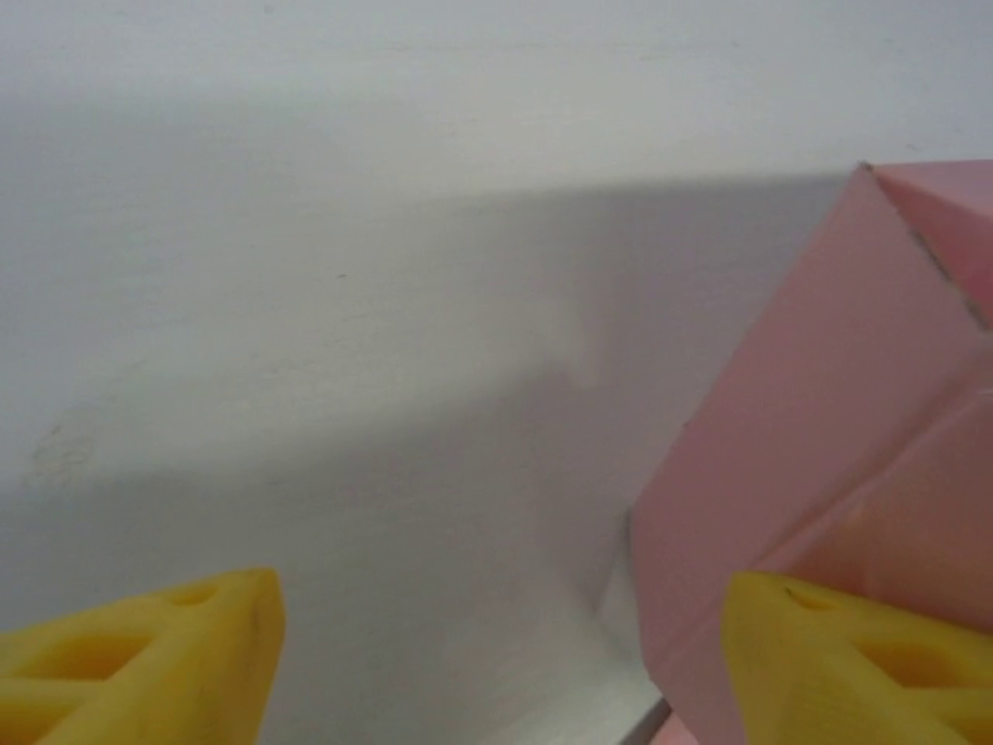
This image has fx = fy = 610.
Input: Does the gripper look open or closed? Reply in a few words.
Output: It looks open.
Input: How far is the point at pixel 807,419 from my fingertips, in millimeters? Just the number.
Output: 52
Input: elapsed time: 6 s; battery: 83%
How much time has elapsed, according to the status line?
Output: The elapsed time is 6 s.
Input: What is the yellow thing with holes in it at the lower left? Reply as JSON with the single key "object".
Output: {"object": "gripper finger"}
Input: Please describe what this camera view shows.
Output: A pale, whitish surface with soft shadows fills most of the view. A pink folded object that looks like a cardboard box stands at the right edge. Two yellow gripper fingers reach in from the bottom corners.
